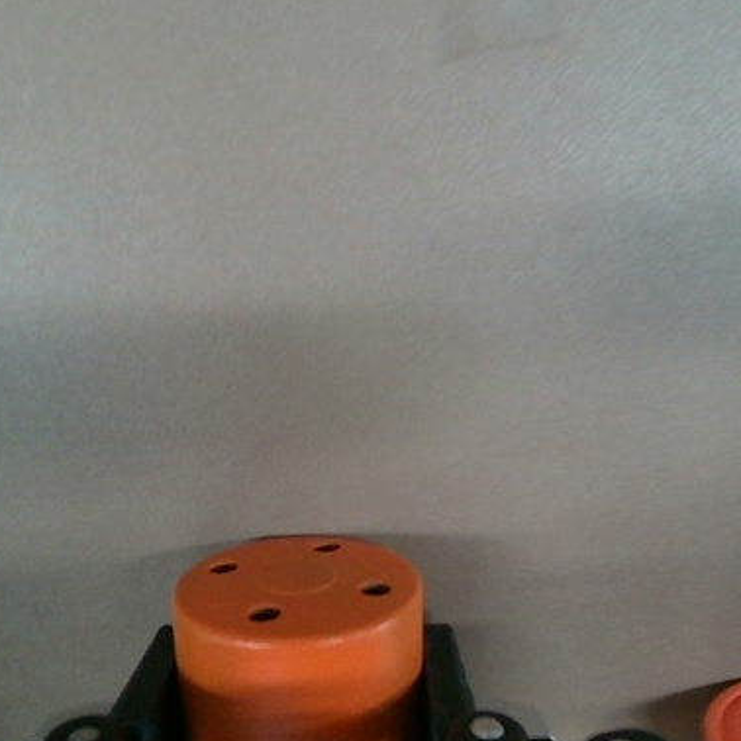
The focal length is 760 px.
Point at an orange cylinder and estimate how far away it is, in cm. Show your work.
Position in the image: (298, 630)
Opposite edges: (183, 689), (416, 689)
Apparent span = 416 - 183 = 233 px
Real span ~ 4.1 cm
Distance from the camera = focal length * real span / apparent span = 760 * 4.1 / 233 = 13.4 cm
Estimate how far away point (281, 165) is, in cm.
14.8
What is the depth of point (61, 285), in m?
0.15
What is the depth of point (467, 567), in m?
0.16
